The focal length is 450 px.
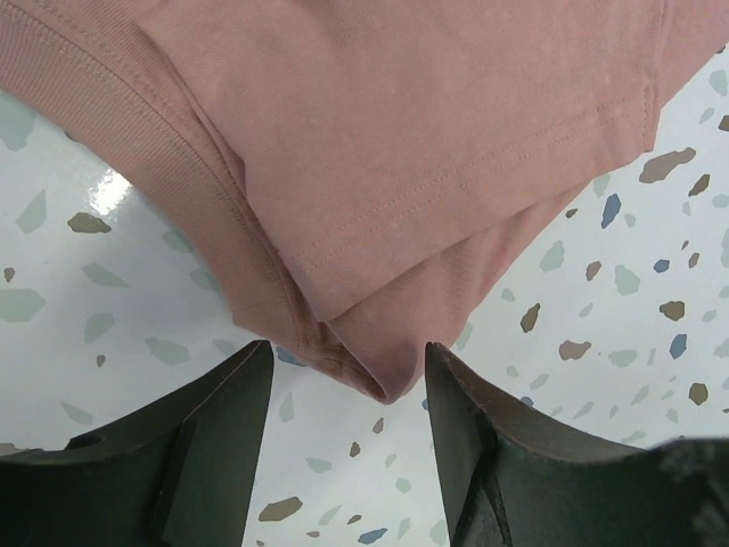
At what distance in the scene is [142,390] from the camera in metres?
0.174

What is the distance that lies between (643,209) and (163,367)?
0.735ft

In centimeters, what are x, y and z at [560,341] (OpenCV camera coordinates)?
(9.6, 3.2, 22.4)

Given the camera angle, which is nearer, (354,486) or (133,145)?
(133,145)

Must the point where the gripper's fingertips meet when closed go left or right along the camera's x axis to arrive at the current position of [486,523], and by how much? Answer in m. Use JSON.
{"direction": "right", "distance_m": 0.028}

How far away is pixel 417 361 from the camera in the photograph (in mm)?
168

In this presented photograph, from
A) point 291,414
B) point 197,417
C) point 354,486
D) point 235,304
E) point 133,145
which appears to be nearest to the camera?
point 197,417

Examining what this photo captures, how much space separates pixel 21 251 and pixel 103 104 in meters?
0.057

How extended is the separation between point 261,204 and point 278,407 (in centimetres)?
9.4

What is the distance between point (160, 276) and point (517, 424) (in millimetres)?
134

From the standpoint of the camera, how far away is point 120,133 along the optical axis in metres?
0.140

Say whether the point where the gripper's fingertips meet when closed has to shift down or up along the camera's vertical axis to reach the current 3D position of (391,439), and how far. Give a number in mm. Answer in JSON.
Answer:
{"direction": "down", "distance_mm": 55}

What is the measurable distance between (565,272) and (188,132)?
171 millimetres

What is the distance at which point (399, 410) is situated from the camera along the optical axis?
211 mm

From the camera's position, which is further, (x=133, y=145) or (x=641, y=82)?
(x=641, y=82)

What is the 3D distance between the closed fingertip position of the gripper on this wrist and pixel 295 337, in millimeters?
30

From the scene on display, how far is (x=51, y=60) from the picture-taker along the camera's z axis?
0.429ft

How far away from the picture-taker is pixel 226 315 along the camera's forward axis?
173 millimetres

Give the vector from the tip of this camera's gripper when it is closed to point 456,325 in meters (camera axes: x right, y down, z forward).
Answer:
(0.042, -0.005, 0.029)

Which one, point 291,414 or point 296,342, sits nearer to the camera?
point 296,342

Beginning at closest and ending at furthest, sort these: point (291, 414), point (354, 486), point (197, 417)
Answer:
point (197, 417)
point (291, 414)
point (354, 486)

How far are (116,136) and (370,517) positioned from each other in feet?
0.688

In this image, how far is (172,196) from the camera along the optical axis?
150mm

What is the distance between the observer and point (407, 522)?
0.239 meters

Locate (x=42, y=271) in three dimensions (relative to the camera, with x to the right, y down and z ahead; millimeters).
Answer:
(-113, -2, 150)

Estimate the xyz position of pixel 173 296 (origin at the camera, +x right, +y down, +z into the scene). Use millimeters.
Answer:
(-74, 7, 165)

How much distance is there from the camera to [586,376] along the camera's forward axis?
23.7cm
